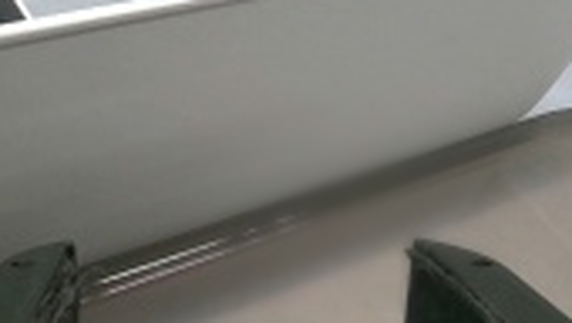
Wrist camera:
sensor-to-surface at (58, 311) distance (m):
0.083
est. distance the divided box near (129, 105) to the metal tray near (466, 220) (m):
0.120
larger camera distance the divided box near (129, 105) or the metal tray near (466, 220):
metal tray
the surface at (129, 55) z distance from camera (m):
0.126
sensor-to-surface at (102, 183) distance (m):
0.149
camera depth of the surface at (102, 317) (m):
0.165
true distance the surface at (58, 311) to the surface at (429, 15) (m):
0.118
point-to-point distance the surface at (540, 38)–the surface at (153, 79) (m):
0.125
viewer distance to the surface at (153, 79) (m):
0.134
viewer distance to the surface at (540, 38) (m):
0.217
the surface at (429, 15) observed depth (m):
0.173
